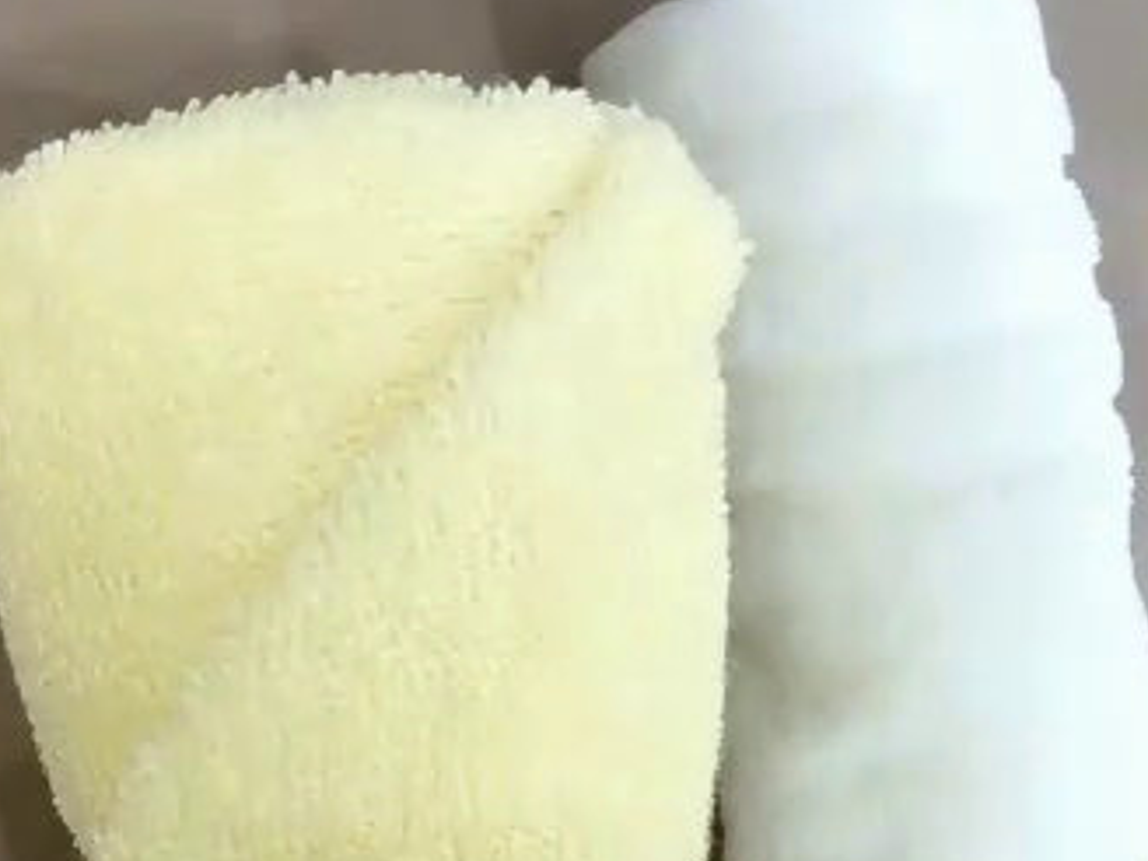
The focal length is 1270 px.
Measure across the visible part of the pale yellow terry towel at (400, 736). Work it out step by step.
Physical span ≈ 5.8 cm
Endpoints: (40, 736), (715, 736)
Apparent span = 715 - 40 = 675 px
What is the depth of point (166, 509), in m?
0.095
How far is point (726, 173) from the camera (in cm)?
17.4
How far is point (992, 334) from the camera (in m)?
0.173
